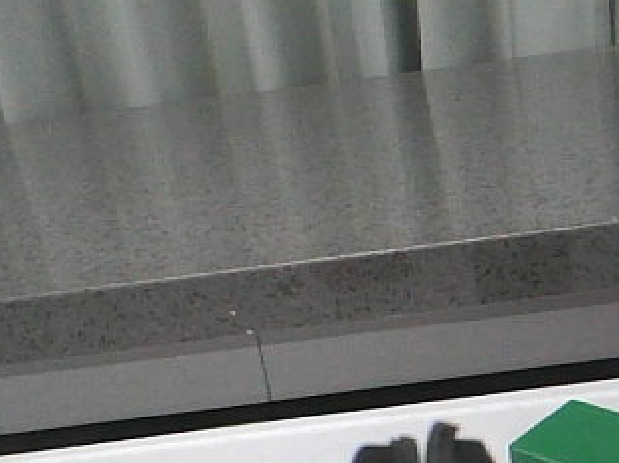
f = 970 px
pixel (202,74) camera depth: 1.157 metres
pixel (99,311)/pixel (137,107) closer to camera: pixel (99,311)
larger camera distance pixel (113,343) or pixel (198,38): pixel (198,38)
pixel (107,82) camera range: 1.151 metres
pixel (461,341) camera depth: 0.541 metres
